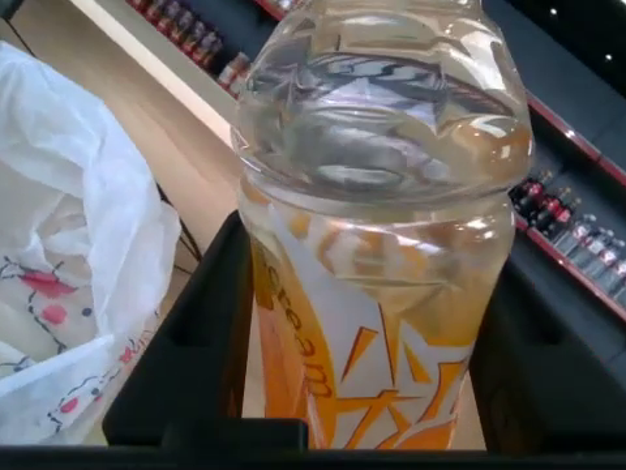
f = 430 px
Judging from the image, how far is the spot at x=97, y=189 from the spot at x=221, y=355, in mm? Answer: Best guess: 338 mm.
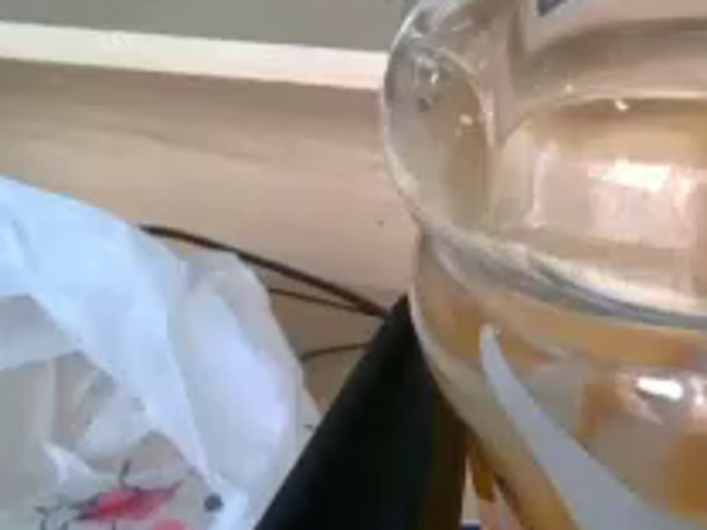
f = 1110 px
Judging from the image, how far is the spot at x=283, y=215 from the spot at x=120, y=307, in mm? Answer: Best guess: 227 mm.
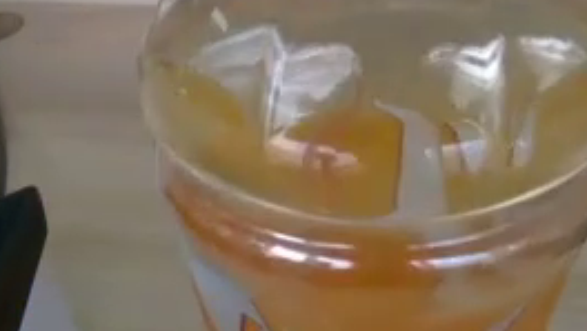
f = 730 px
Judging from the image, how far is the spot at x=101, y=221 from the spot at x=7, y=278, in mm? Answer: Best guess: 238 mm.
